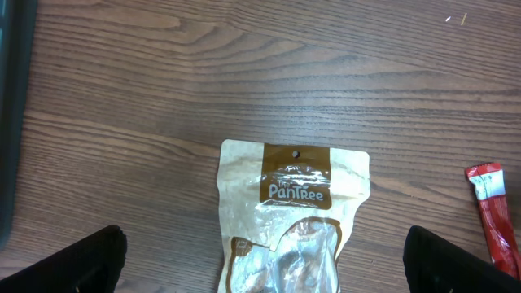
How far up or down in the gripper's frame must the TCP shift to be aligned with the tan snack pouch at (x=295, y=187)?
3.1in down
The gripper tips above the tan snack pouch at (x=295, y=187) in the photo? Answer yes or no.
no
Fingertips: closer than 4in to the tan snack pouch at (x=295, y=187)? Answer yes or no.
no
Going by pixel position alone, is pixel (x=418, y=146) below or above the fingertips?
above
